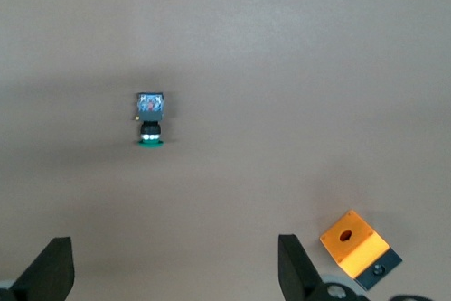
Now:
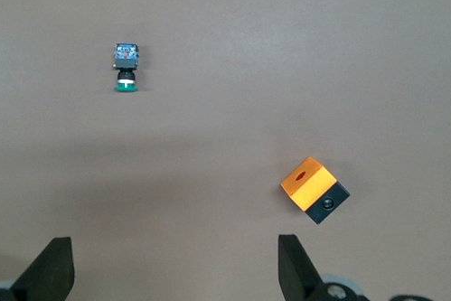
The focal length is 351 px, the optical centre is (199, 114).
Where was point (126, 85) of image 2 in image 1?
[150, 140]
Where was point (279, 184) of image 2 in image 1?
[318, 239]
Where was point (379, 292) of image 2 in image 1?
out of view
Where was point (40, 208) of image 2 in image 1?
hidden
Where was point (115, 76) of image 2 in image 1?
[136, 127]
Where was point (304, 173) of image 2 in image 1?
[349, 232]
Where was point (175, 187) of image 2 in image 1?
[205, 245]
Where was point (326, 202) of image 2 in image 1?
[377, 269]
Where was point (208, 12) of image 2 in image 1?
[244, 52]
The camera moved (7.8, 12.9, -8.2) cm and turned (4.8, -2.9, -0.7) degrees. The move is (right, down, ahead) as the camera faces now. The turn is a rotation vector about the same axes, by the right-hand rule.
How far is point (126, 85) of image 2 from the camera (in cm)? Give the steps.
In image 1: (150, 140)
Lens distortion: small
With the camera's turn undone = (150, 140) rotated by (-4.8, 2.9, 0.7) degrees = (167, 169)
Parallax in y = 169 - 85 = 84 px
Pixels from centre = 169 - 114 = 55 px
Depth = (focal length × move down - pixels from centre × move ahead) / parallax = (351 × 12.9 - 55 × (-8.2)) / 84 = (4527.9 - (-451)) / 84 = 4978.9 / 84 = 59.3 cm
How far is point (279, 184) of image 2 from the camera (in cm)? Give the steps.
In image 1: (318, 239)
Lens distortion: small
With the camera's turn undone = (318, 239) rotated by (-4.8, 2.9, 0.7) degrees = (341, 278)
Parallax in y = 278 - 184 = 94 px
Pixels from centre = 278 - 114 = 164 px
Depth = (focal length × move down - pixels from centre × move ahead) / parallax = (351 × 12.9 - 164 × (-8.2)) / 94 = (4527.9 - (-1344.8)) / 94 = 5872.7 / 94 = 62.5 cm
